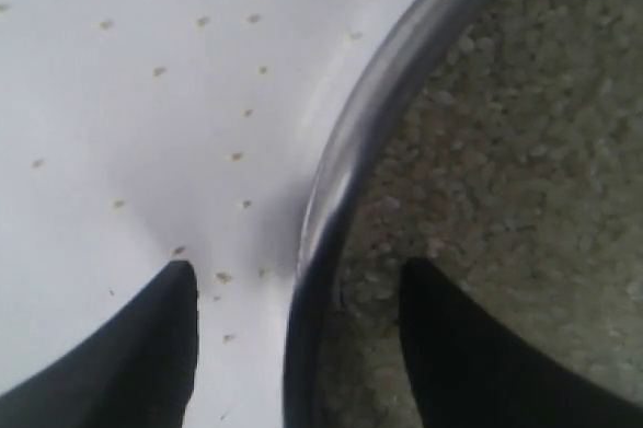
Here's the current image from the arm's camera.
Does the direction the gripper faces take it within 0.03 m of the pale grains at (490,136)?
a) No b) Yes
a)
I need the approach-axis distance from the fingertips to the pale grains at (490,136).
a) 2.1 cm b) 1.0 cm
b)
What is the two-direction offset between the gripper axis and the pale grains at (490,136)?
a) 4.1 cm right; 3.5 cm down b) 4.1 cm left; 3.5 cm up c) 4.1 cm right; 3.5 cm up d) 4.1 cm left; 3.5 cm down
c)
